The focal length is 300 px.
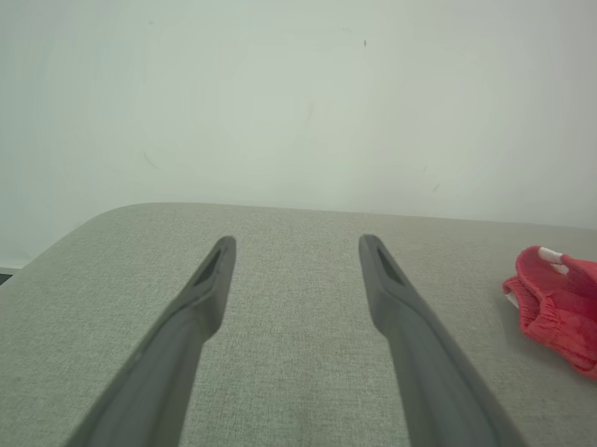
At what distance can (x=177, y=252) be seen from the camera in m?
0.342

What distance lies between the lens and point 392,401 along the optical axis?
19.6 cm

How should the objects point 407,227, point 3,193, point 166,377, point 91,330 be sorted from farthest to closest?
point 3,193
point 407,227
point 91,330
point 166,377

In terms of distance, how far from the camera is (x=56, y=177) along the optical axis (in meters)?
0.625

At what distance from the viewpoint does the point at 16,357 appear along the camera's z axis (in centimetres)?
21.4

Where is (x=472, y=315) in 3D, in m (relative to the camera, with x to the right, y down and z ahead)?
(0.157, 0.083, 0.267)

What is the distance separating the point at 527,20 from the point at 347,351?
24.38 inches

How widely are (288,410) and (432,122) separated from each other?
0.553 m

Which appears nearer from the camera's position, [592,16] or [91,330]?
[91,330]

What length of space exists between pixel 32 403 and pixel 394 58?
2.075 feet

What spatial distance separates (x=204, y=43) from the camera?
52.3cm

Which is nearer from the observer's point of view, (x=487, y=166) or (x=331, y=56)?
(x=331, y=56)

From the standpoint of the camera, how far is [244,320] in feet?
0.825

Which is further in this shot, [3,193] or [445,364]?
[3,193]

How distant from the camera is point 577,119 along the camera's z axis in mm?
561

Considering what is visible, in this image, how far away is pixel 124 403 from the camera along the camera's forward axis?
2.05 inches

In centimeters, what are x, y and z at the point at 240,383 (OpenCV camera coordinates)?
(-4.0, 11.2, 20.4)

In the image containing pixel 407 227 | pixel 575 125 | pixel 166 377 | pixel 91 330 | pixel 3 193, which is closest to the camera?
pixel 166 377

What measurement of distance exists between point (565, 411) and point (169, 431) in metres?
0.266

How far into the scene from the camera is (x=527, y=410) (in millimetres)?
195

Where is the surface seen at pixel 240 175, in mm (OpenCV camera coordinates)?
(-117, -98, 617)

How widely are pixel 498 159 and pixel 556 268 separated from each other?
1.375 ft

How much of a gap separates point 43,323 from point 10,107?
22.47 inches
